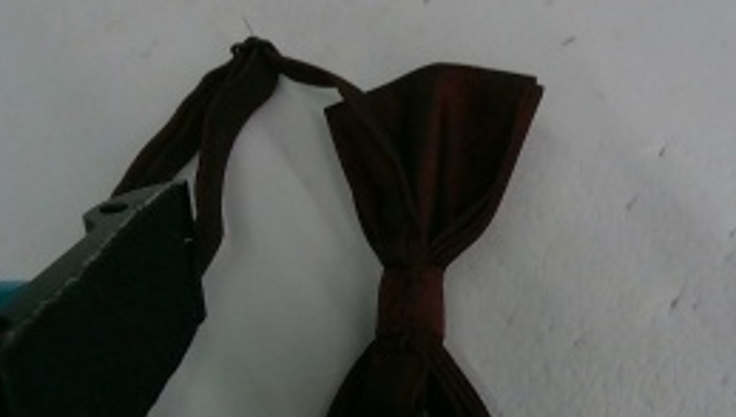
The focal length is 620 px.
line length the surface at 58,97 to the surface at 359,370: 11.7 centimetres
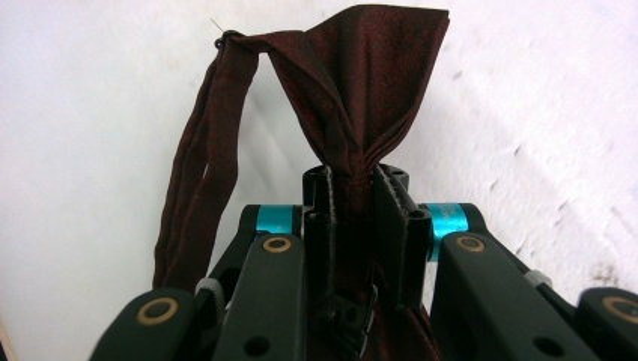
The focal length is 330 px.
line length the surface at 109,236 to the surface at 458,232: 14.5 centimetres
